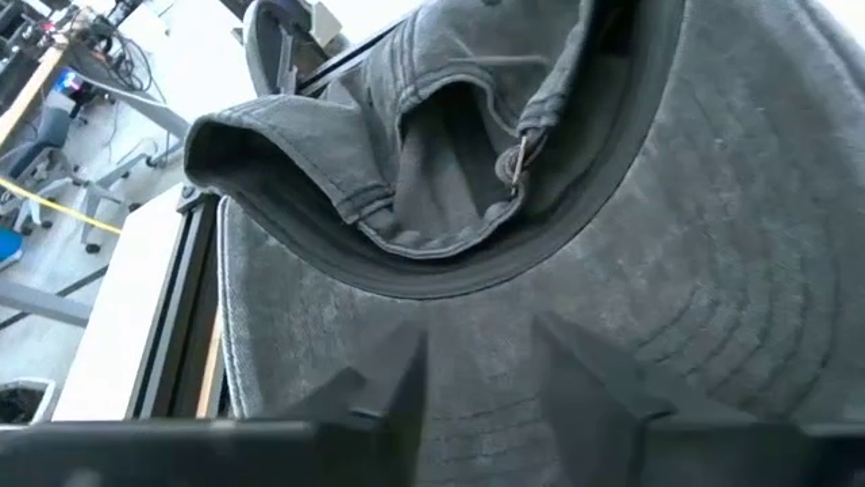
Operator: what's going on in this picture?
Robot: a robot gripper's dark fingers are right over a faded grey cap, with a cluttered room with office chairs in the background.
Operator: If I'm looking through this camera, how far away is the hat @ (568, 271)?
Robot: About 4.3 in.
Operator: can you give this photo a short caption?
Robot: a gripper closing in on a worn grey cap.
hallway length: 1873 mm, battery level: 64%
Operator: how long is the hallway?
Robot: 1873 mm
